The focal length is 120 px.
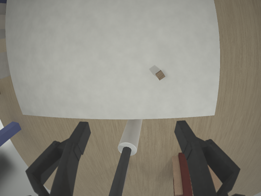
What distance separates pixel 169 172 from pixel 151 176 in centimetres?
30.0

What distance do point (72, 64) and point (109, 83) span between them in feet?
0.58

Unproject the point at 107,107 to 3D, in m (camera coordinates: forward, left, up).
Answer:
(0.493, 0.091, -0.040)

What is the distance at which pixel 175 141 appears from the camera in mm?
1357

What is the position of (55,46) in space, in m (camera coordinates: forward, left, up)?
(0.432, 0.323, 0.220)

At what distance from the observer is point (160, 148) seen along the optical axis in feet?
4.70

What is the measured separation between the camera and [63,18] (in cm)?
38.1

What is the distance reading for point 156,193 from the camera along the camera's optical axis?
1.92 m

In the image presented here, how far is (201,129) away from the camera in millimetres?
1242

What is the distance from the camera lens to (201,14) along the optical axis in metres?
0.30

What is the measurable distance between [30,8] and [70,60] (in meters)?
0.43

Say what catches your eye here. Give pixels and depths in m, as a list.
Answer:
- block (160, 75): 0.387 m

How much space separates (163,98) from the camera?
43.7cm

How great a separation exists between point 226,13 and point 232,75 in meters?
0.65

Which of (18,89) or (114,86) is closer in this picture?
(114,86)

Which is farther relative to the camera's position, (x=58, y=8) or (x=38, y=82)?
(x=38, y=82)

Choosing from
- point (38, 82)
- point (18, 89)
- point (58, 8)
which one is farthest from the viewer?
point (18, 89)

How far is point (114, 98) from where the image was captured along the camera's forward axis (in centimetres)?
47.3
